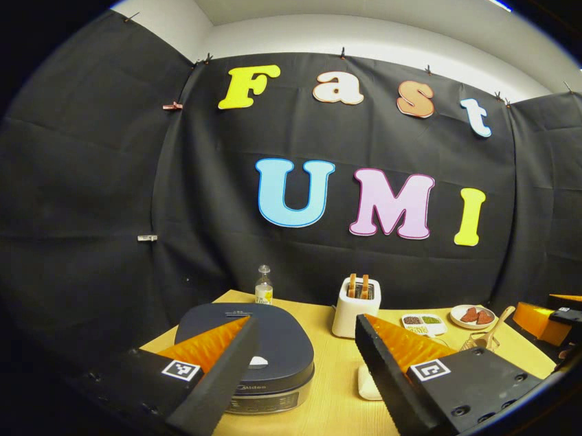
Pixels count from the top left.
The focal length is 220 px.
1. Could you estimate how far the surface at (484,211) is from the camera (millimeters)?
717 millimeters
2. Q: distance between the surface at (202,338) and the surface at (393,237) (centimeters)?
86.1 centimeters
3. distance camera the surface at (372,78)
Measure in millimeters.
806 millimeters
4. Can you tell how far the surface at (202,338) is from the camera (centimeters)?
10.8 centimeters
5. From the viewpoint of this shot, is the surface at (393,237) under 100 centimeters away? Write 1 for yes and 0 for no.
1
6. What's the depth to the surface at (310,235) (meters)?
0.891 meters
